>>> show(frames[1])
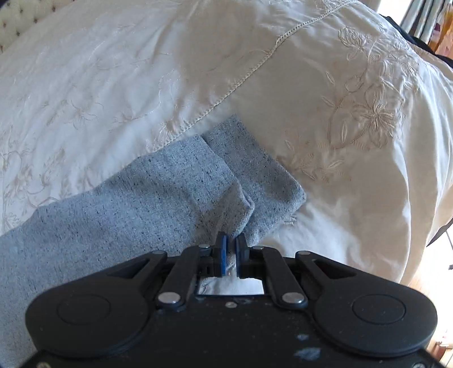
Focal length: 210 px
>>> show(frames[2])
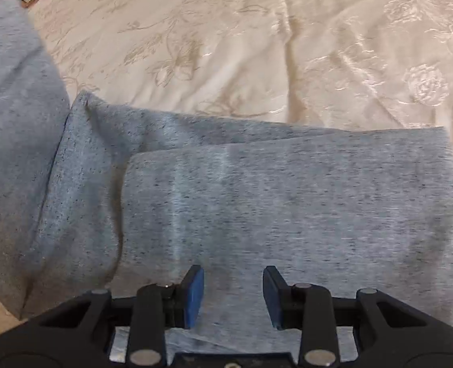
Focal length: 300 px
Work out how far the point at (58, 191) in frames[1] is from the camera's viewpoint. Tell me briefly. It's about 20.6 centimeters away.
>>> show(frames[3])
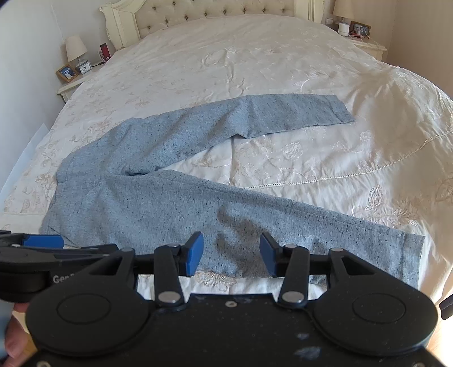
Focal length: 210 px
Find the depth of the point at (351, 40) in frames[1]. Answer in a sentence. The camera is 17.2 centimeters from the point at (351, 40) in frames[1].
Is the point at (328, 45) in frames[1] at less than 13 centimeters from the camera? No
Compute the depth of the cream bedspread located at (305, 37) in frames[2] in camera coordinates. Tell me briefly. Approximately 29.8 centimeters.
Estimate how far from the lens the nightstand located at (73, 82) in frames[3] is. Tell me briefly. It's 128.8 centimeters away.
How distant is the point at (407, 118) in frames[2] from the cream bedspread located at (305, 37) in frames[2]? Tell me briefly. Somewhere around 14.9 centimeters.
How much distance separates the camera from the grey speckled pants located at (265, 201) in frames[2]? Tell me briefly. 21.3 centimeters from the camera.
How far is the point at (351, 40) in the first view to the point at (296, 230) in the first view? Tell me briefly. Straight line: 22.5 centimeters.
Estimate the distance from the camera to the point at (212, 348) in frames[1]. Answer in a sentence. The camera is 3.8 centimeters from the point at (212, 348) in frames[1].
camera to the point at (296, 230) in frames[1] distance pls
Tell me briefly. Estimated at 18.0 centimeters.
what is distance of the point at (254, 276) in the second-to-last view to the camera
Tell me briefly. Roughly 18.9 centimeters from the viewpoint.
